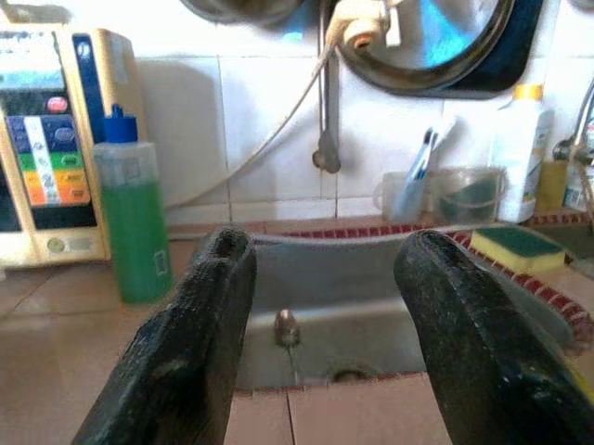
Q1. How far does the surface at column 223, row 52 lie from the point of view of this shot in centimetres? Tell me briefly.
A1. Its depth is about 58.1 centimetres.

Q2. Check if the surface at column 32, row 30 is closer to camera than the surface at column 82, row 412. Reply YES or NO.
A2. NO.

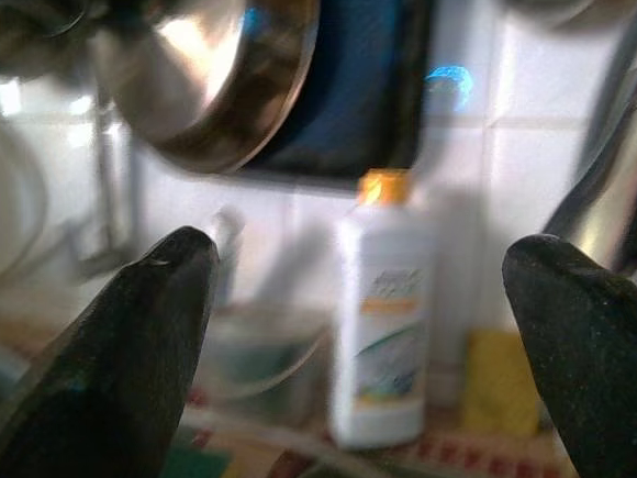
Q3. How far does the surface at column 167, row 40 lie from the point of view of this shot in centimetres? Tell me briefly.
A3. Its depth is about 38.9 centimetres.

Q4. Check if the surface at column 24, row 84 is closer to camera than the surface at column 256, row 366. Reply YES or NO.
A4. NO.

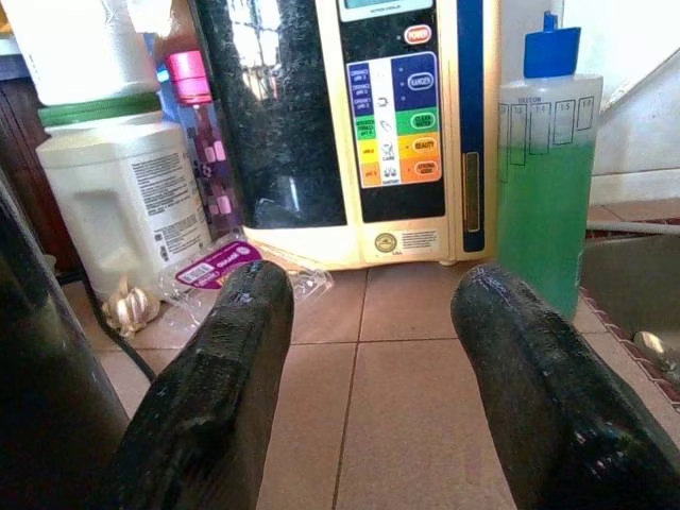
Q5. How far does the surface at column 561, row 68 lie from the point of view of this shot in centimetres? Tell me briefly.
A5. Its depth is about 25.6 centimetres.

Q6. Check if the surface at column 300, row 279 is closer to camera than the surface at column 549, row 97. Reply YES or NO.
A6. NO.

